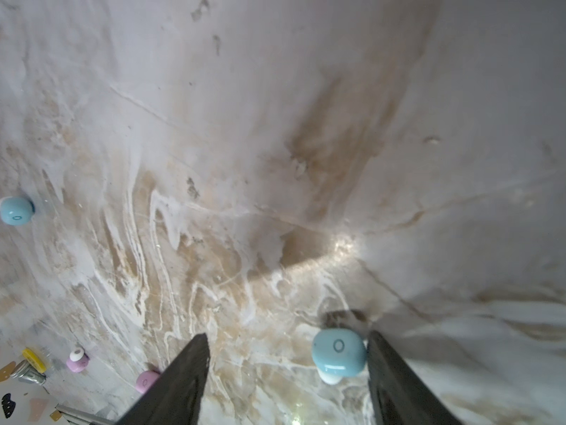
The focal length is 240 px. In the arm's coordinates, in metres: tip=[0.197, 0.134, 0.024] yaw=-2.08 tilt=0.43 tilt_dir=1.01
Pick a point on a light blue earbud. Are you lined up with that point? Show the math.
Light blue earbud: at (15, 208)
Going straight down, the gripper lands at: (302, 319)
Error right in the image ≈ -0.204 m
Error up in the image ≈ 0.018 m
Image right, in the arm's axes = (cos(yaw), sin(yaw)) = (cos(-2.08), sin(-2.08)) = (-0.487, -0.873)
Image up, in the arm's axes = (-sin(yaw), cos(yaw)) = (0.873, -0.487)
Move = error right × image right + error up × image up = -0.204 × (-0.487, -0.873) + 0.018 × (0.873, -0.487) = (0.115, 0.169) m
Target = tip + move = (0.197, 0.134) + (0.115, 0.169) = (0.312, 0.303) m
Length of the move = √(0.115² + 0.169²) = 0.204 m
Lined up (within 0.02 m)? 0.204 ≥ 0.02, so no
